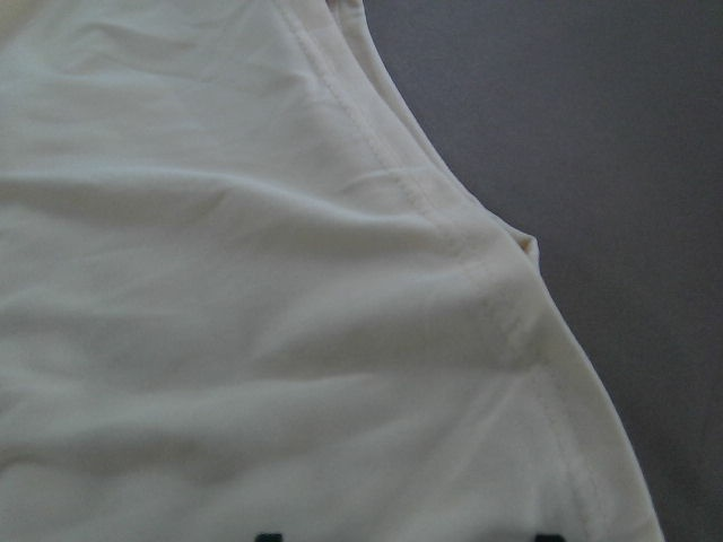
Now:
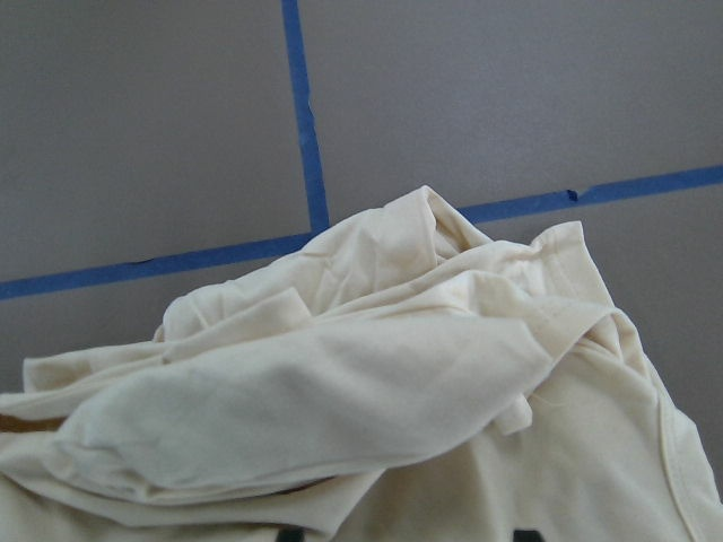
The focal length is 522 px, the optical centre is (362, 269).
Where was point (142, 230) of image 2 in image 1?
out of view
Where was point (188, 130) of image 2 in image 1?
out of view
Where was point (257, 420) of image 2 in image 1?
out of view
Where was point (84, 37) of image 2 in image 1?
out of view
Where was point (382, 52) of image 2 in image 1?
out of view
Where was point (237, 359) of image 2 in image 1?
out of view
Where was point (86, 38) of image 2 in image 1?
out of view
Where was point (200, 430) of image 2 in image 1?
out of view
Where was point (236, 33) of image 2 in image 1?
out of view
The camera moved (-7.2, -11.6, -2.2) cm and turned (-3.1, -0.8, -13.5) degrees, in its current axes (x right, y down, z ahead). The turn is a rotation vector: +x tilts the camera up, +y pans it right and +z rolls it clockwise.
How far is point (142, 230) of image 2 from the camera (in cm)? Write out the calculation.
In image 1: out of view, so can't triangulate
Depth by eye ≈ 27.9 cm
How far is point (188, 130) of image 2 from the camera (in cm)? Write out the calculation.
In image 1: out of view, so can't triangulate
Depth by eye ≈ 30.0 cm
